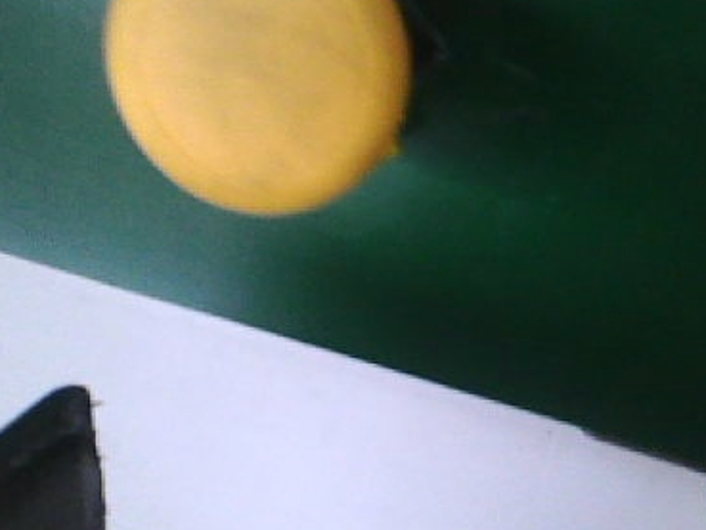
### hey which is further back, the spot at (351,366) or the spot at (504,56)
The spot at (351,366)

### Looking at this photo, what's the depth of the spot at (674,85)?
18.1 cm

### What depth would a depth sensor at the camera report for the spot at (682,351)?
19.7 cm

